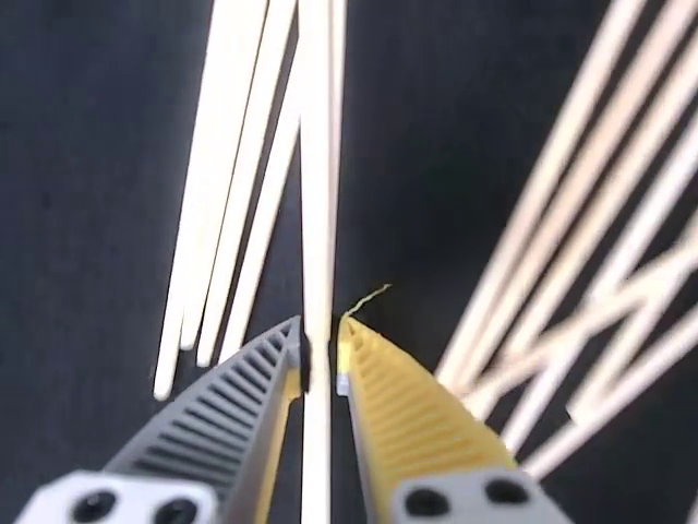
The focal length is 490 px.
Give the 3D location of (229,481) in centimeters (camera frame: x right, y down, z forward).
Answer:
(-1.7, 3.6, 8.0)

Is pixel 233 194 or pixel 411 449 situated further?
pixel 233 194

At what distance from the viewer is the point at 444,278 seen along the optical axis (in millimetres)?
149

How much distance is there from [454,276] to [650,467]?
11.9cm

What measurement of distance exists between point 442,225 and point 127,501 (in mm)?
103

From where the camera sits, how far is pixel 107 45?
0.12 m

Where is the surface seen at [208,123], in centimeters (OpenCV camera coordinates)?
(-3.3, -3.3, 12.7)

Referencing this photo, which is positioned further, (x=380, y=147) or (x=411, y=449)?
(x=380, y=147)

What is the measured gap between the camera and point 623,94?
0.395 ft

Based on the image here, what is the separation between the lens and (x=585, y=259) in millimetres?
143

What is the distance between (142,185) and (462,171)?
0.09 m

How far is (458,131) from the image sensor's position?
12.8cm

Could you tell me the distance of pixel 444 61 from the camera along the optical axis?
0.12 m

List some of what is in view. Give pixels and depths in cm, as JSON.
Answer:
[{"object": "single wooden chopstick", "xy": [317, 164], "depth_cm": 11.5}]

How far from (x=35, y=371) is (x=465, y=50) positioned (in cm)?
16.4

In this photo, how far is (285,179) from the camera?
0.13 m

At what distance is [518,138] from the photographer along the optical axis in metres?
0.13
